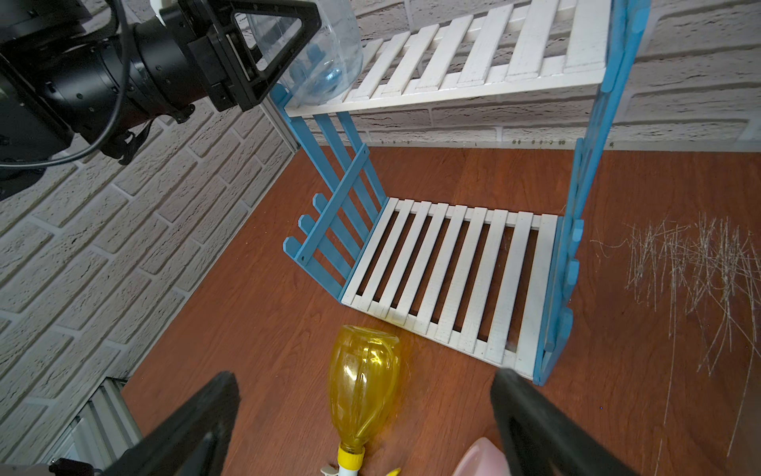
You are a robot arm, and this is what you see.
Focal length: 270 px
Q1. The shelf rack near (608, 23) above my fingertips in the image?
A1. yes

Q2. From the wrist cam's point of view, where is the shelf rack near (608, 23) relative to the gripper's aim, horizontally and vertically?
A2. right: 14.6 centimetres, then up: 12.2 centimetres

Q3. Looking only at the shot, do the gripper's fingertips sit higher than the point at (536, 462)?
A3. yes

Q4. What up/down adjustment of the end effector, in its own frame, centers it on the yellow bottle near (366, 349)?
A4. down: 16.7 centimetres

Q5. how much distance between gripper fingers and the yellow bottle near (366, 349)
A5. 23.3 centimetres

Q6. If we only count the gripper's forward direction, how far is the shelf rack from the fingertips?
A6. 13.7 centimetres

